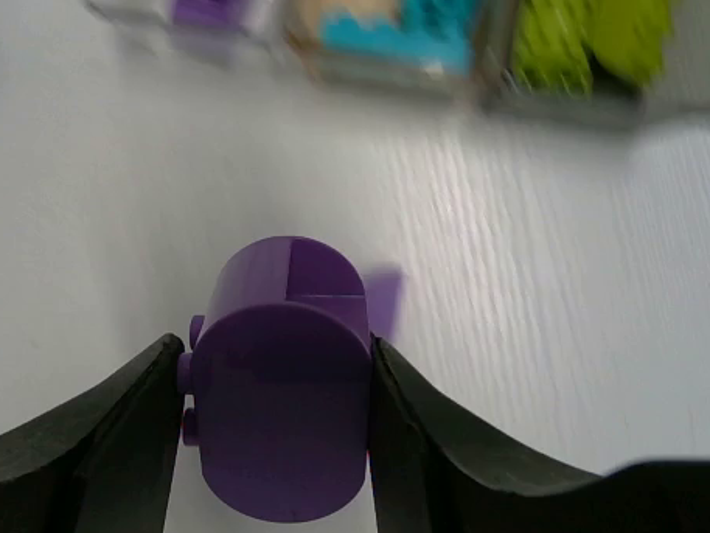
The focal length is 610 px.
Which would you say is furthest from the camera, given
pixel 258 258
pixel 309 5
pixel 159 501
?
pixel 309 5

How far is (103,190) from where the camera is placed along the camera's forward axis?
299 mm

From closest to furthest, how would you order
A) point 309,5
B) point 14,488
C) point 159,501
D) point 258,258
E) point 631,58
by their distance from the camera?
point 14,488, point 159,501, point 258,258, point 631,58, point 309,5

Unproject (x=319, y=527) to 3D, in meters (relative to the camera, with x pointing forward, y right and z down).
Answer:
(0.302, -0.018, 0.132)

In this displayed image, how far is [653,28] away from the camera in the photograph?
0.260 m

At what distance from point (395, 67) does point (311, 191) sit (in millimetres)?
79

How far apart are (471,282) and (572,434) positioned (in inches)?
3.47

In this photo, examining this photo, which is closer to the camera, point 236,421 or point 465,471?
point 465,471

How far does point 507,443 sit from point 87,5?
0.997 feet

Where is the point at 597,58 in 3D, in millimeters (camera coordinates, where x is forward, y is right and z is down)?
(268, 102, -88)

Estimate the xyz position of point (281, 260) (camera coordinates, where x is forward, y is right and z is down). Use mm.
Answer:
(136, -16, -1)

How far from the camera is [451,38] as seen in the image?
0.864 feet

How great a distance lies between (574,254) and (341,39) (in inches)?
5.77

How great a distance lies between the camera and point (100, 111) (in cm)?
29.8

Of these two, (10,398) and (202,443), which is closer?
(202,443)

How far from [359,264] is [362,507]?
12.1cm

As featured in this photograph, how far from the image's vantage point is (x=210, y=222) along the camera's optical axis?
299 millimetres

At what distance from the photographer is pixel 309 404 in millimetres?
130

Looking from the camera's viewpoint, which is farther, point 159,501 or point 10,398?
point 10,398

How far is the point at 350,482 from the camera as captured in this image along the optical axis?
0.140 m

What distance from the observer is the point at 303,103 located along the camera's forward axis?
29.6cm

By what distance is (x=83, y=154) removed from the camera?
29.8 centimetres

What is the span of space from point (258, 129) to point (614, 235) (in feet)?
0.580
